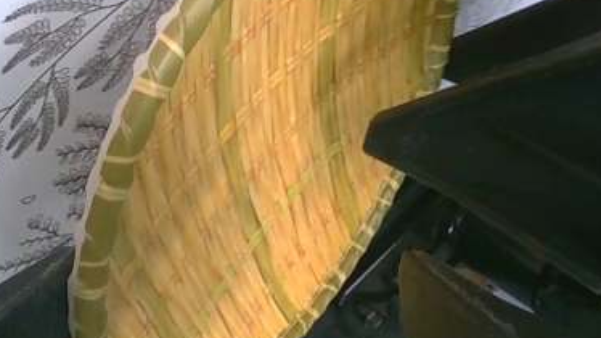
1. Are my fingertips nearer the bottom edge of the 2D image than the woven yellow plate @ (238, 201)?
Yes.
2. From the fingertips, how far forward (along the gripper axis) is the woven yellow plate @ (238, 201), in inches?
2 in.
